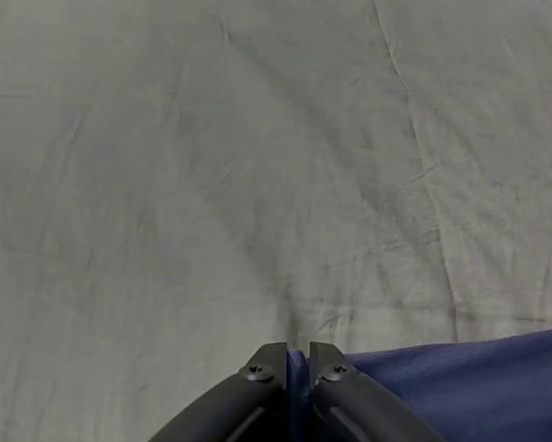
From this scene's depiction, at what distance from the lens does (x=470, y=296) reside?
16.4cm

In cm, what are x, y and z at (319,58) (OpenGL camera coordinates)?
(3.0, 11.4, -24.5)

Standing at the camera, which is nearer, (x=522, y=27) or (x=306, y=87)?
(x=306, y=87)

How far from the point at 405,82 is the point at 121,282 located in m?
0.215

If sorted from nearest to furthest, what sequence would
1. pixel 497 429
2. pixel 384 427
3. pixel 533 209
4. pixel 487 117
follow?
1. pixel 384 427
2. pixel 497 429
3. pixel 533 209
4. pixel 487 117

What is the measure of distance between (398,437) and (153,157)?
7.44 inches

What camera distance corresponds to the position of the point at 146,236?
0.184m

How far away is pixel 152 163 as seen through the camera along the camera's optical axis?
0.674 feet

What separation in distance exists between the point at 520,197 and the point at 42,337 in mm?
269

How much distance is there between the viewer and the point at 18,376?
0.488ft

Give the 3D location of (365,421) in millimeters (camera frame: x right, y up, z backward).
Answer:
(18, -43, -72)

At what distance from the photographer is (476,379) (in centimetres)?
12.8

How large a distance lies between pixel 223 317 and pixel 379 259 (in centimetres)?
7.8

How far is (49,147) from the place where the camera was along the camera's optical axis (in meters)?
0.216

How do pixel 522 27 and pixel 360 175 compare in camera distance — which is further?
pixel 522 27

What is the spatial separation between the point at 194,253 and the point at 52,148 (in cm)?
12.7

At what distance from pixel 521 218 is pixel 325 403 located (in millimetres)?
166

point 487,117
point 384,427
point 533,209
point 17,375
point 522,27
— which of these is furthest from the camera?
point 522,27

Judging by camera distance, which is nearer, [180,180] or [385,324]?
[385,324]

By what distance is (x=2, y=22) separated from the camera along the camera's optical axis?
0.311m

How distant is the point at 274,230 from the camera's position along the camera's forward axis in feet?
0.605

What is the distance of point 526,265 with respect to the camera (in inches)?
6.67

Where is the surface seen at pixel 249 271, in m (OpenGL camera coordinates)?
(-0.012, -0.024, -0.174)
